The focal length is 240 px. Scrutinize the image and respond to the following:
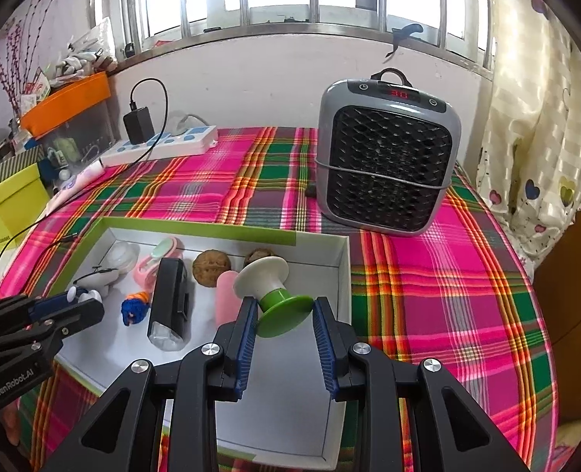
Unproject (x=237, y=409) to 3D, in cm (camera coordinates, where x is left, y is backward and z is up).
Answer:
(3.1, -11.2, -10.4)

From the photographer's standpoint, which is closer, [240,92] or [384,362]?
[384,362]

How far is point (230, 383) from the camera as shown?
6.4cm

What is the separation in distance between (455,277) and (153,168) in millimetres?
432

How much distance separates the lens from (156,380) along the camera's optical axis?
0.195 feet

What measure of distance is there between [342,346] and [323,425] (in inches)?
2.95

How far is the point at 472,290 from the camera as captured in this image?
166 millimetres

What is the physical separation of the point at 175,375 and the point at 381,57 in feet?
1.800

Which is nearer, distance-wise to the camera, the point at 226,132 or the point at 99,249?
the point at 99,249

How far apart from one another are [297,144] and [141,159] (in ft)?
0.925

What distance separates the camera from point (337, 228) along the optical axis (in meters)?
0.219

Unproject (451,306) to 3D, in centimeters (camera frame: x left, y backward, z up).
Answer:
(-13.5, -15.7, -5.7)

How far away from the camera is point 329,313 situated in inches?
3.95

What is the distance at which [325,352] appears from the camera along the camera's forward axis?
0.081 metres

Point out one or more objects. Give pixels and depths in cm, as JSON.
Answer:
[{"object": "heater", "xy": [386, 155], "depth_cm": 16.0}, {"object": "spool", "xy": [275, 294], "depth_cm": 11.4}, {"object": "plaid cloth", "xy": [439, 294], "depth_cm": 16.7}]

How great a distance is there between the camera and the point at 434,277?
17.9 cm

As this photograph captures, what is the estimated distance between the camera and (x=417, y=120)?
5.29 inches
